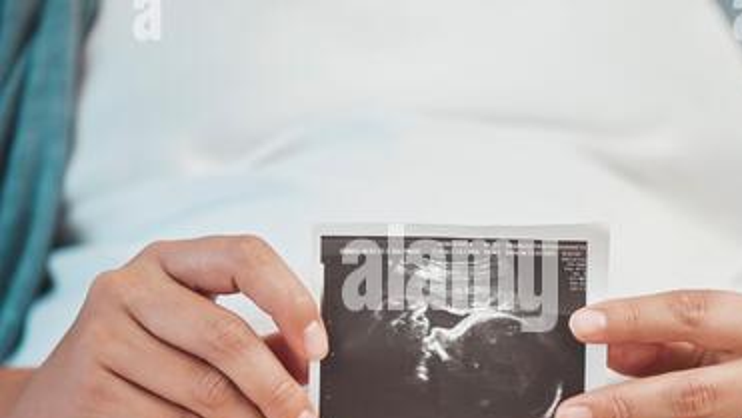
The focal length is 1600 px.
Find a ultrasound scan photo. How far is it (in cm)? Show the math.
Pixel: (449, 335)
Edges: (331, 343), (567, 327)
Apparent size = √((567 - 331)² + (343 - 327)²) = 237 px
True size ≈ 8.3 cm
Depth = focal length × true size / apparent size = 1600 × 8.3 / 237 = 56.0 cm
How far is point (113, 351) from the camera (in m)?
0.553
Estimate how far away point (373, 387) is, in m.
0.556
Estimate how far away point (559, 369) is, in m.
0.562
